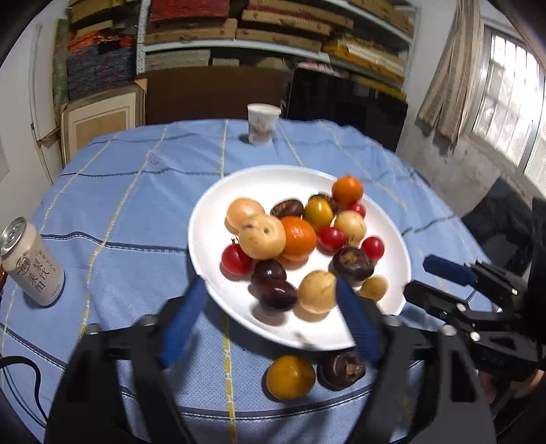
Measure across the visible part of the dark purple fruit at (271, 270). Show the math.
True size ≈ 2.9 cm
Edge pixels: (251, 275), (283, 268)
Size in the image = sqrt((283 - 251)^2 + (275 - 268)^2) = 33 px
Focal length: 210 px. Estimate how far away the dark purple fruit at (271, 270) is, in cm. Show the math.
Depth = focal length * true size / size in the image = 210 * 2.9 / 33 = 18.5 cm
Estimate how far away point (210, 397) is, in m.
0.121
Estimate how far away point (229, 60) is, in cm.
97.0
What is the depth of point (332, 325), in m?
0.174
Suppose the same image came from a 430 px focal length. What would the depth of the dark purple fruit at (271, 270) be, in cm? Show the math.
Depth = focal length * true size / size in the image = 430 * 2.9 / 33 = 37.8 cm
